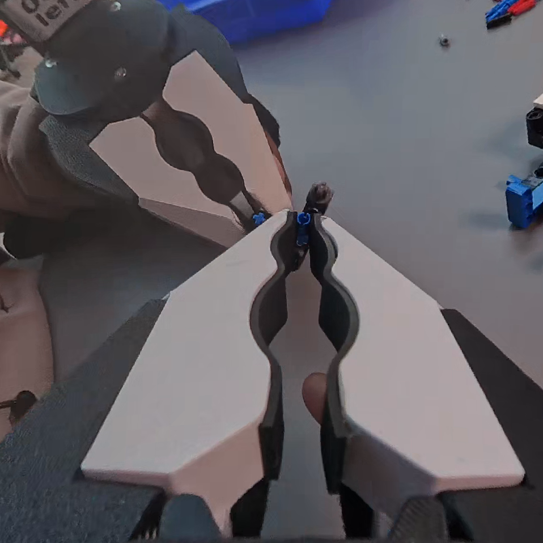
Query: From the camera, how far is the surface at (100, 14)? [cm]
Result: 22.2 centimeters
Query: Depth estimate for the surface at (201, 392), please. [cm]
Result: 7.8 centimeters
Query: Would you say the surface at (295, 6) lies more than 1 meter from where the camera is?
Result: no
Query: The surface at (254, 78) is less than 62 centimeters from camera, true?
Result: yes
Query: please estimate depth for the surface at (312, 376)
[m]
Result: 0.197 meters
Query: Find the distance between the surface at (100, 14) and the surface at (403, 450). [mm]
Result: 238 millimeters
